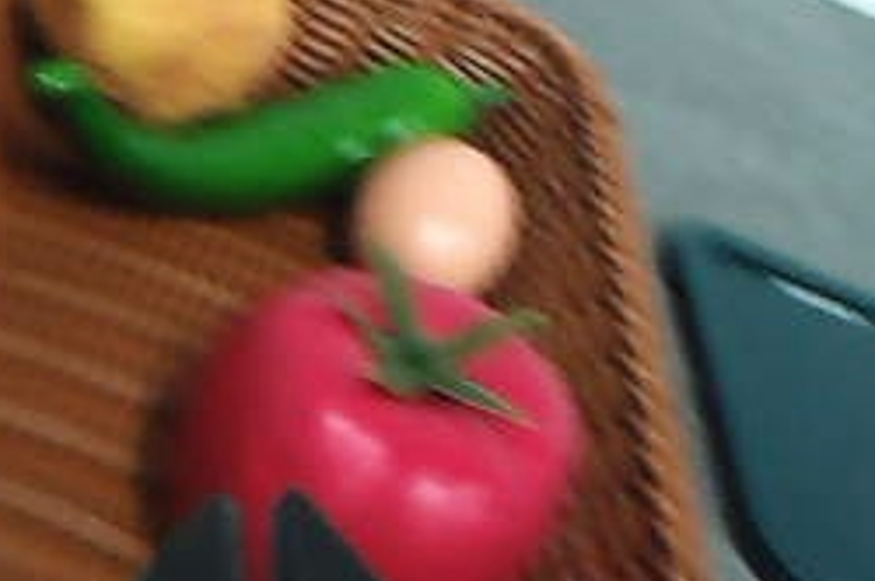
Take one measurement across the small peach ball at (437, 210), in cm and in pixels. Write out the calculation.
Real span ≈ 4.6 cm
Edges: (360, 185), (519, 238)
Span in the image = sqrt((519 - 360)^2 + (238 - 185)^2) = 168 px
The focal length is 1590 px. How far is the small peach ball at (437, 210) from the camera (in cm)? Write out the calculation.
Distance from the camera = focal length * real span / span in the image = 1590 * 4.6 / 168 = 43.5 cm
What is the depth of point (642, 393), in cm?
36.7
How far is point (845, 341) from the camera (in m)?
0.56
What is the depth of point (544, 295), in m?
0.42
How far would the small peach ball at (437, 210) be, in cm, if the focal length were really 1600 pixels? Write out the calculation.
Distance from the camera = focal length * real span / span in the image = 1600 * 4.6 / 168 = 43.8 cm
